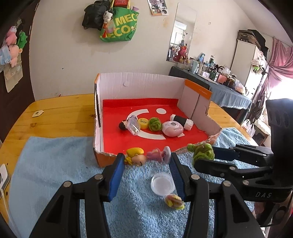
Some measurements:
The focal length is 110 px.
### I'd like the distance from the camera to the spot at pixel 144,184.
Roughly 17 centimeters

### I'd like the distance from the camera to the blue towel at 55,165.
Roughly 15 centimeters

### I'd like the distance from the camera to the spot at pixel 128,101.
Roughly 34 centimeters

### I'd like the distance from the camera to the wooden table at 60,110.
Roughly 30 centimeters

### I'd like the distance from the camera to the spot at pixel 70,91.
Roughly 106 centimeters

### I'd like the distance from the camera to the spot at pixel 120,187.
Roughly 16 centimeters

